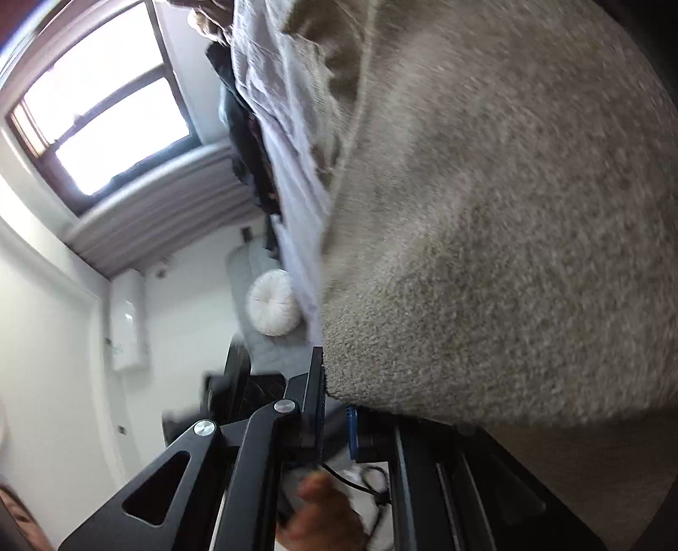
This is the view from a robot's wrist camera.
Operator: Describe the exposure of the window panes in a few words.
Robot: Overexposed, blown out to white
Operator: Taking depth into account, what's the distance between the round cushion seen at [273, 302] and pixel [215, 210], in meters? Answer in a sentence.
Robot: The actual distance between the round cushion seen at [273, 302] and pixel [215, 210] is close to 1.12 m.
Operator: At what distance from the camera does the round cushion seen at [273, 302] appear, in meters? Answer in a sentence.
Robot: The round cushion seen at [273, 302] lies at roughly 1.42 m from the camera.
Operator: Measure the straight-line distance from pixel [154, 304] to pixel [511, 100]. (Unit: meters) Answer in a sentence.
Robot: distance from pixel [154, 304] to pixel [511, 100] is roughly 2.45 m
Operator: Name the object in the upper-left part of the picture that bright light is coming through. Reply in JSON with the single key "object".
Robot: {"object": "window"}
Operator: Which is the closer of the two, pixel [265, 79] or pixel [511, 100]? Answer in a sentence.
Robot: Comparing pixel [265, 79] and pixel [511, 100], the smaller distance from the camera belongs to pixel [511, 100].
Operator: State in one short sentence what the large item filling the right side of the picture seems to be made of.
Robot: It seems to be made of a soft, fuzzy grey-beige fabric.
